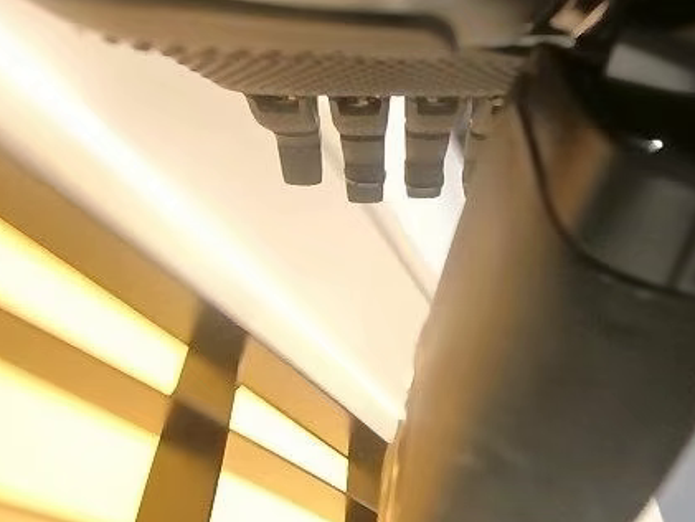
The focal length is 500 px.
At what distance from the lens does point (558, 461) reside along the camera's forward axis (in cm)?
7.1

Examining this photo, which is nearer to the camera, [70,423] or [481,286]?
[481,286]

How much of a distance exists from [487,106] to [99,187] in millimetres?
135

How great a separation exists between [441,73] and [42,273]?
118 millimetres

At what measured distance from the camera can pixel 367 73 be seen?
90 millimetres

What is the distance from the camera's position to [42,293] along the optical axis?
0.131 meters

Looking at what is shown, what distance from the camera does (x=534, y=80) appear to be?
2.25 inches

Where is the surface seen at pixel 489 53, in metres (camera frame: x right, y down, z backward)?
(0.021, -0.031, -0.072)

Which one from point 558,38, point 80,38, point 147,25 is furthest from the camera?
point 80,38

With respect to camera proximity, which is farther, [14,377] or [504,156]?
[14,377]

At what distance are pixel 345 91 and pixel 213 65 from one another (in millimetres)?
25

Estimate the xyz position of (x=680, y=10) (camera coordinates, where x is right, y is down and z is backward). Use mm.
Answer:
(34, -25, -45)

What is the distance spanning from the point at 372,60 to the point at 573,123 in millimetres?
44

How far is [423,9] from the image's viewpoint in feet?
0.229

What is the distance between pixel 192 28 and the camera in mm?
80

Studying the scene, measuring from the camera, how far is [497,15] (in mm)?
66

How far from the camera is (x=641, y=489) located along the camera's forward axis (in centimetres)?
8.9

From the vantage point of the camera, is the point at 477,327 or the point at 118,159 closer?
the point at 477,327

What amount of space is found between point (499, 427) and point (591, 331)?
25 mm

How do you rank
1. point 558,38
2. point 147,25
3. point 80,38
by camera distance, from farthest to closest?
point 80,38 > point 147,25 > point 558,38

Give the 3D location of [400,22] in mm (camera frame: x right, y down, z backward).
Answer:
(8, -36, -72)

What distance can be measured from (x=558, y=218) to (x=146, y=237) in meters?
0.127

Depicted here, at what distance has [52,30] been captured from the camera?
0.150 metres
